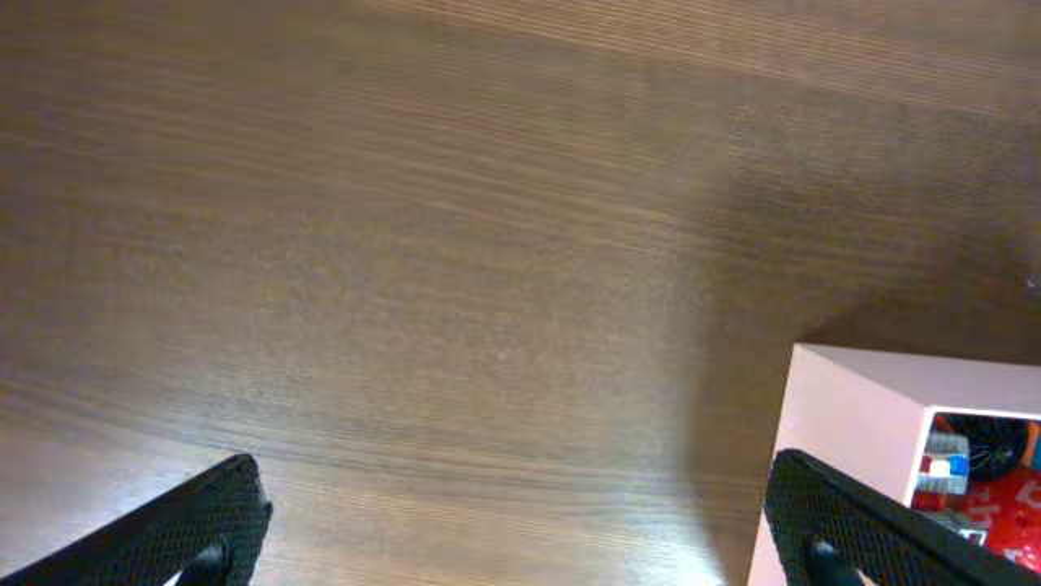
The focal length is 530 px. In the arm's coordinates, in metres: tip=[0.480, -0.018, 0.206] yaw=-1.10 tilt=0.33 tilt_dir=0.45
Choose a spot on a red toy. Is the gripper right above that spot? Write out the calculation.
Red toy: at (1002, 503)
Where the gripper would land: (518, 305)
Gap right in the picture ≈ 0.257 m
Gap up in the picture ≈ -0.097 m
Picture right, in the arm's axes = (cos(yaw), sin(yaw)) = (cos(-1.10), sin(-1.10)) = (0.454, -0.891)
Picture up, in the arm's axes = (-sin(yaw), cos(yaw)) = (0.891, 0.454)
Move = gap right × picture right + gap up × picture up = 0.257 × (0.454, -0.891) + (-0.097) × (0.891, 0.454) = (0.030, -0.273) m
Target = tip + move = (0.480, -0.018) + (0.030, -0.273) = (0.510, -0.291) m
Length of the move = √(0.030² + (-0.273)²) = 0.275 m
Lined up (within 0.02 m)? 0.275 ≥ 0.02, so no
